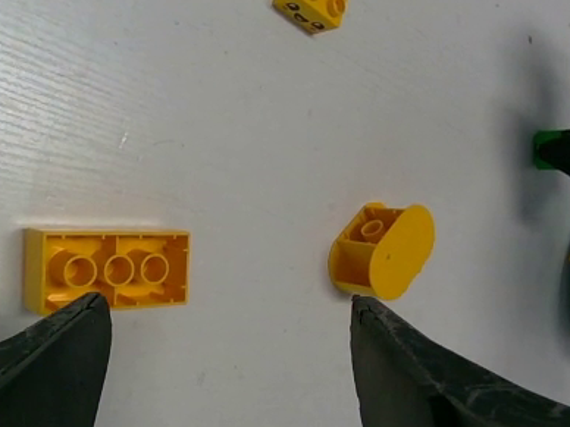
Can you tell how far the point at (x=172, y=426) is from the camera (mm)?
271 millimeters
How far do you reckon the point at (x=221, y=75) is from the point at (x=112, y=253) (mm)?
104 millimeters
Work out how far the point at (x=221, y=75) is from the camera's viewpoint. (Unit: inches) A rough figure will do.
11 inches
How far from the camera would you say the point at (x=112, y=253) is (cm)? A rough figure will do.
23 centimeters
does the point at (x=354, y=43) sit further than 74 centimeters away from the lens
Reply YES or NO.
NO
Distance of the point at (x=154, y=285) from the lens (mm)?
242 millimeters
